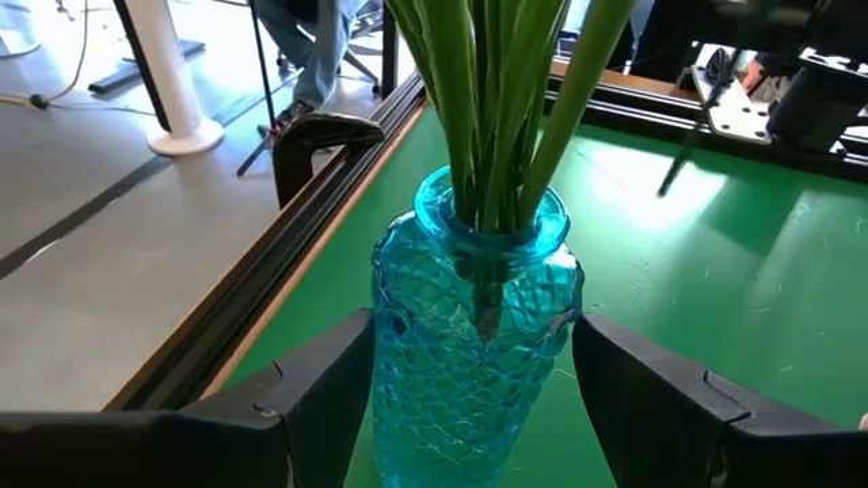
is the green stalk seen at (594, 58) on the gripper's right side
yep
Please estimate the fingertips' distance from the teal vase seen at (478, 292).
1.6 cm
